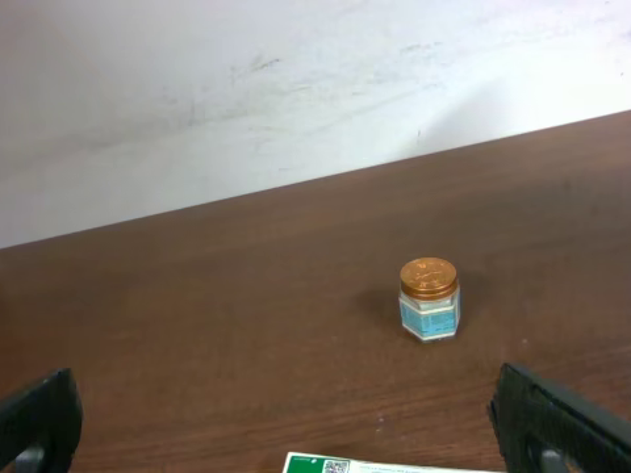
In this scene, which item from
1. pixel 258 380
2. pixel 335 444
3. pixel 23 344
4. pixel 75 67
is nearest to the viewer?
pixel 335 444

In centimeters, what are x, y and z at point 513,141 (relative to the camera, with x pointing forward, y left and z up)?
(60.1, -27.1, 13.1)

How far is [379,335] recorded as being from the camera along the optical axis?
340mm

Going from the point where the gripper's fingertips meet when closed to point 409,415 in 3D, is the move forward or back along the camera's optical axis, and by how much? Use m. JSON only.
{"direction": "forward", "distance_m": 0.180}

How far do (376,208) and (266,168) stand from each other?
0.188 m

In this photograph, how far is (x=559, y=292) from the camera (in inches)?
13.50

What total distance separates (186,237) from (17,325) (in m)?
0.214

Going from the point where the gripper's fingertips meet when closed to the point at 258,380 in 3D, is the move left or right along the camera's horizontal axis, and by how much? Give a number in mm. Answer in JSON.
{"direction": "left", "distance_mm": 37}

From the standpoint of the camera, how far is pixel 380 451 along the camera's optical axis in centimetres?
25.9

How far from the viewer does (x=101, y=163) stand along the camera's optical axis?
23.48 inches

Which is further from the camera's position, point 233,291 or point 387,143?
point 387,143

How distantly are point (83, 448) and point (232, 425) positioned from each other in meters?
0.113

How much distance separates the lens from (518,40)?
55.4 centimetres

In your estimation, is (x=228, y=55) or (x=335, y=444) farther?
(x=228, y=55)

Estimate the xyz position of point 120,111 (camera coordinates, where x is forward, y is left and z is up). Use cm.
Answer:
(56.3, 26.5, 17.0)

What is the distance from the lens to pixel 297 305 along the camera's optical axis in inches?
15.38

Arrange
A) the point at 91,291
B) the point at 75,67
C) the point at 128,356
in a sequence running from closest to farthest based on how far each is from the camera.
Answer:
1. the point at 128,356
2. the point at 91,291
3. the point at 75,67

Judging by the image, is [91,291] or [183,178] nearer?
[91,291]

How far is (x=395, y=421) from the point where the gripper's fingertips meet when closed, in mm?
206

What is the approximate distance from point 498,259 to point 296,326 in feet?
0.626

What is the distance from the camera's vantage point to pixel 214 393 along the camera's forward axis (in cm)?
32.0

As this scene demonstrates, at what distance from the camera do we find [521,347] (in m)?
0.305

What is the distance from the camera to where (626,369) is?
27.6 centimetres

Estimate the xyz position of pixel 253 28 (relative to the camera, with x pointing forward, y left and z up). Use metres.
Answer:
(0.525, 0.078, 0.259)

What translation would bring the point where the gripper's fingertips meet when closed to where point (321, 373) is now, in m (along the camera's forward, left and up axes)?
(0.223, -0.011, -0.068)

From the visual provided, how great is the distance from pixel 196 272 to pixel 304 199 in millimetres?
183

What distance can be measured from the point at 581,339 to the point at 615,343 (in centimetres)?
1.9
